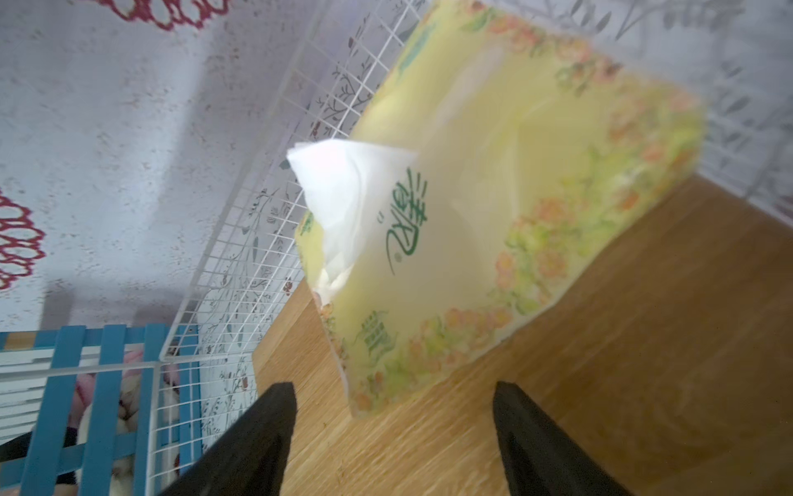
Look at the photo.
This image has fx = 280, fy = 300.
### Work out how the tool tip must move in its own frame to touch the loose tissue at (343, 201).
2.1 cm left, then 5.1 cm up, then 4.6 cm forward.

